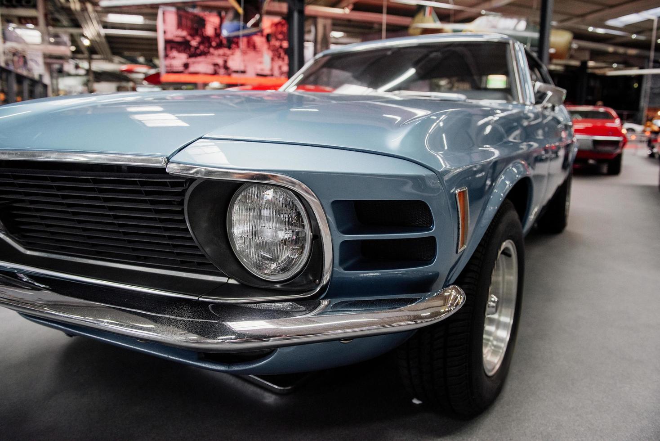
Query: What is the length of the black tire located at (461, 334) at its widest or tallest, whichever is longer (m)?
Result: 0.64 meters
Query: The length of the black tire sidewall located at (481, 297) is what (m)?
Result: 0.61 meters
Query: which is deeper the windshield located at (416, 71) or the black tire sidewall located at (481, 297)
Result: the windshield
